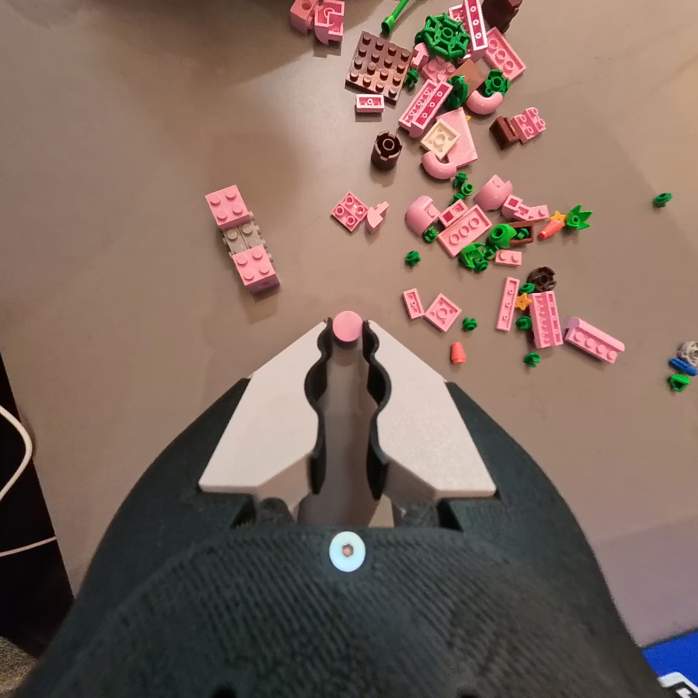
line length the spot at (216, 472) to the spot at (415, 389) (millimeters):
58
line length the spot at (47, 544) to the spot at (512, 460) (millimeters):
264
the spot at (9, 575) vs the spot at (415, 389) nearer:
spot at (415, 389)
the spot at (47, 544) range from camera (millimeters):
178
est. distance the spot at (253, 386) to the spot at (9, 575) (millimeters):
223
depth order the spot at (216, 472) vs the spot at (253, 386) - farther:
spot at (253, 386)
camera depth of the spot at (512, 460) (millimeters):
70
